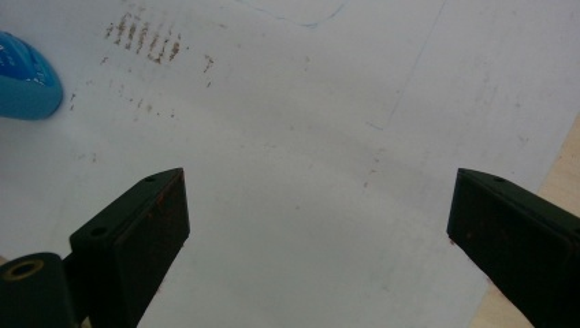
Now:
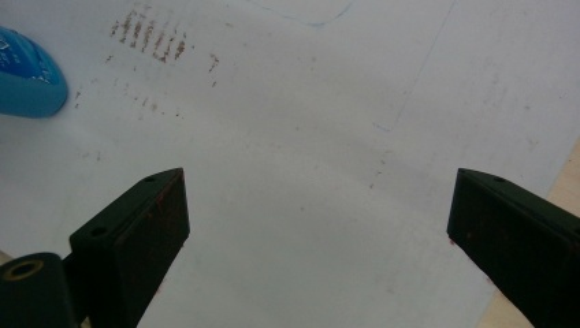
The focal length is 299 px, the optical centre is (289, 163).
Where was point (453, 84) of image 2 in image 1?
[445, 82]
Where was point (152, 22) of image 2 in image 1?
[146, 24]
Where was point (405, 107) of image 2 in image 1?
[398, 106]
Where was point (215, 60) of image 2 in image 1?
[210, 61]
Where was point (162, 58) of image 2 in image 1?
[156, 59]
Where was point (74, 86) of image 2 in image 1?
[69, 88]
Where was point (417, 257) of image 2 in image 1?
[412, 254]
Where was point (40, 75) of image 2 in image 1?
[35, 77]
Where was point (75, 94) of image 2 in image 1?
[70, 96]
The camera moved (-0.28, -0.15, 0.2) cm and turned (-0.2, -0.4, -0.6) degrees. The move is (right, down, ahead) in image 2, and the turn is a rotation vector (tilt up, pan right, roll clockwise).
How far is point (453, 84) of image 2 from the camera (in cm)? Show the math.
Same point in image 1: (445, 82)
Lens distortion: small
Corrected for the turn = (445, 82) rotated by (0.2, 0.4, 0.6) degrees = (449, 82)
Disparity in x = 449 - 453 = -4 px, too small to triangulate
Depth by eye ≈ 23.3 cm
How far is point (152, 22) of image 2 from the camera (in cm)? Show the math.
Same point in image 1: (146, 24)
Lens distortion: small
Corrected for the turn = (146, 24) rotated by (0.2, 0.4, 0.6) degrees = (150, 22)
Disparity in x = 150 - 152 = -2 px, too small to triangulate
Depth by eye ≈ 26.6 cm
